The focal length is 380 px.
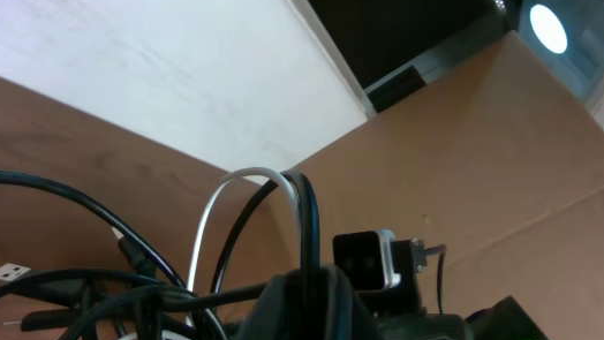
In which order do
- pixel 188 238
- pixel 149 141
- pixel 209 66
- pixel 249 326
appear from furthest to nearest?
1. pixel 149 141
2. pixel 188 238
3. pixel 209 66
4. pixel 249 326

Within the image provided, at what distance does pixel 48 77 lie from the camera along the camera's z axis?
0.514 meters

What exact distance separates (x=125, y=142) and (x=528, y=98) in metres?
0.852

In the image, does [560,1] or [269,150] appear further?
[560,1]

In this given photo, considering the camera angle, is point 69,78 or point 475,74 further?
point 475,74

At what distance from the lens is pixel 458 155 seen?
34.65 inches

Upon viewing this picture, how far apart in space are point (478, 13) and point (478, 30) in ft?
0.164

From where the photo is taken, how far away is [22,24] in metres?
0.440

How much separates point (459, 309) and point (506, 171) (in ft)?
1.063

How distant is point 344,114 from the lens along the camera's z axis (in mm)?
928

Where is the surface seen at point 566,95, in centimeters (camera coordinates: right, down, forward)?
(58.7, -16.6, 80.8)

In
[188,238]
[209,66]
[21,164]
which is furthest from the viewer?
[188,238]

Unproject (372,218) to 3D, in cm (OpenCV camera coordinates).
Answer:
(17.7, 12.0, 93.4)

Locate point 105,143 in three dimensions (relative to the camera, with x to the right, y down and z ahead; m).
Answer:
(-0.311, -0.042, 0.597)

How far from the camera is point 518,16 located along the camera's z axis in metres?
0.952

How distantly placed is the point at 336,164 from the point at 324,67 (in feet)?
1.099

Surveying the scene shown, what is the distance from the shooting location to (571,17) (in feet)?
6.542

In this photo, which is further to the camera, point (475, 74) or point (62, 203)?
point (475, 74)

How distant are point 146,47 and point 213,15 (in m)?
0.106

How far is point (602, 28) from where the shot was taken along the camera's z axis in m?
1.842

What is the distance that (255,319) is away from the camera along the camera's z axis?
7.0cm

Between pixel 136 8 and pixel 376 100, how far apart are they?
672 mm

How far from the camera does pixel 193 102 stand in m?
0.672
